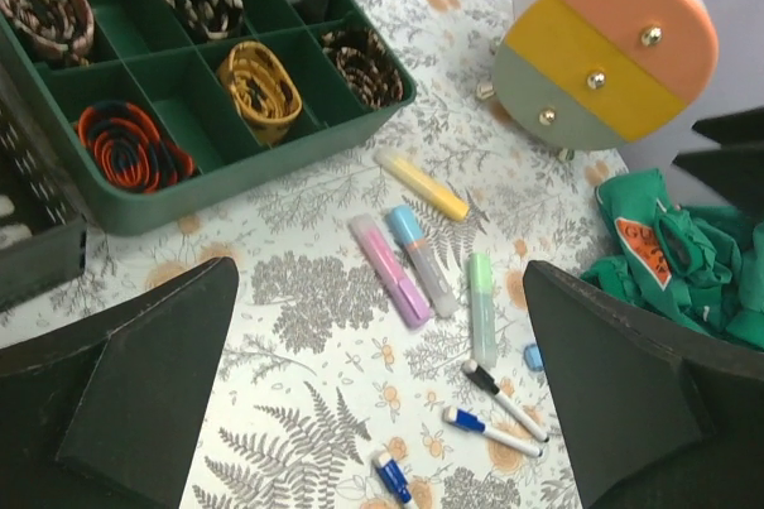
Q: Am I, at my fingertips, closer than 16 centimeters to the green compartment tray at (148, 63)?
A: no
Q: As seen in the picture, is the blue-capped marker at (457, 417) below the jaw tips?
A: yes
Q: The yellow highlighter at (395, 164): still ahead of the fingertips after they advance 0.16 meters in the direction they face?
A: yes
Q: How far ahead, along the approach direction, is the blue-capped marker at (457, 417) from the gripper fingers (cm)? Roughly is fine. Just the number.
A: 6
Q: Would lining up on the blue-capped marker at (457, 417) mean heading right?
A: yes
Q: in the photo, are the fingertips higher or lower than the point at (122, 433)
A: higher
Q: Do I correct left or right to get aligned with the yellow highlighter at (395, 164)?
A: right
